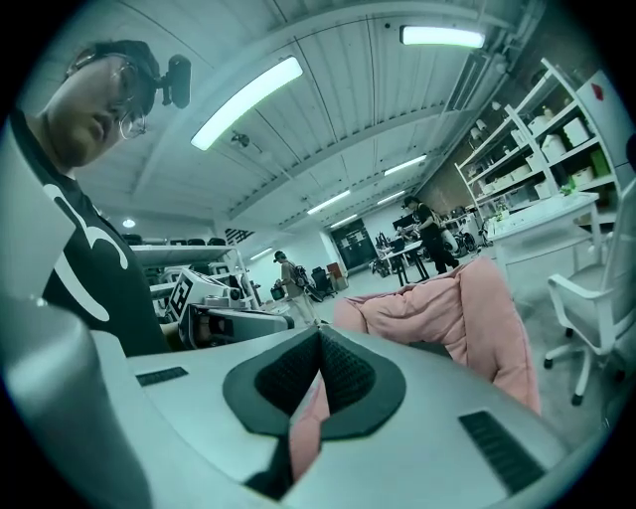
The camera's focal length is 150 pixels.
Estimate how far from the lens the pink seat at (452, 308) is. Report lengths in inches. Roughly 14.8 inches.
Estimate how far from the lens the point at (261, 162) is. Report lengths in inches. Roughly 84.5 inches.
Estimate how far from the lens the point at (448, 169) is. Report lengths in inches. Roughly 133.7 inches.
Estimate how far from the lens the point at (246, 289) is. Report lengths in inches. Roughly 90.1 inches.
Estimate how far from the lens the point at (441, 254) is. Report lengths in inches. Roughly 82.7 inches.
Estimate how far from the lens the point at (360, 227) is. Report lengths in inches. Roughly 194.8 inches.
